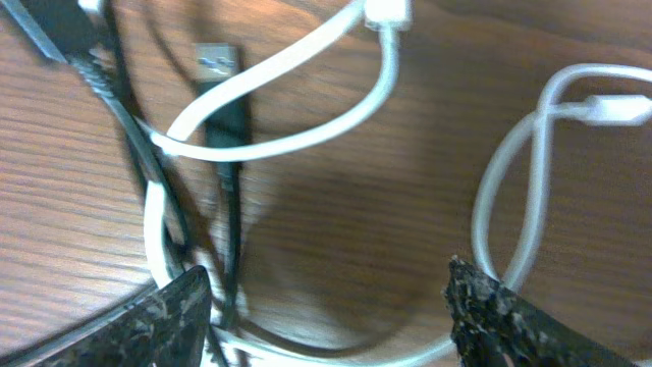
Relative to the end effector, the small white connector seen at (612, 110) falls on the right.
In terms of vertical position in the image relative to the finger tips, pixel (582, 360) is further down.
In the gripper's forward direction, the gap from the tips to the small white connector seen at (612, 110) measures 0.05 meters.
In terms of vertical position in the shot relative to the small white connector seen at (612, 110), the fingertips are further down.
